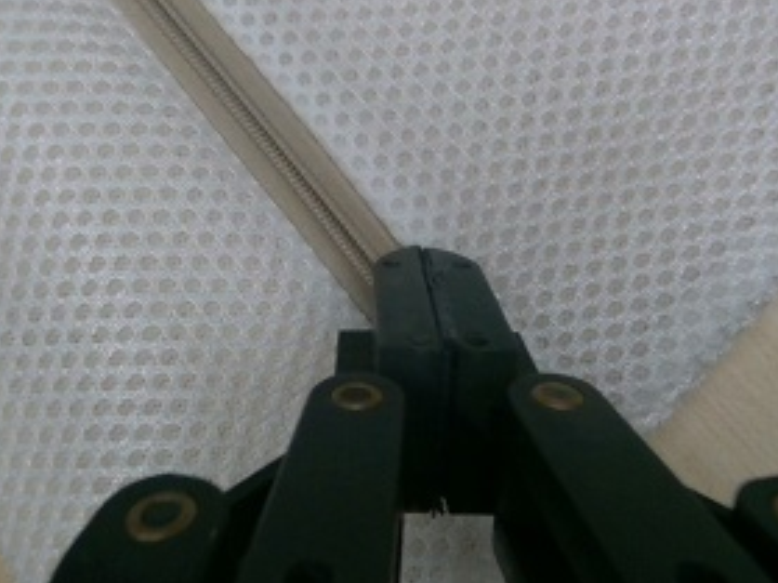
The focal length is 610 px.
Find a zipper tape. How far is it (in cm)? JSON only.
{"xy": [241, 99], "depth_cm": 10.4}
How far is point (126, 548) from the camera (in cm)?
5.1
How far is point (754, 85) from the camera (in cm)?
9.8
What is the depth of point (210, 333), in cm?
9.7
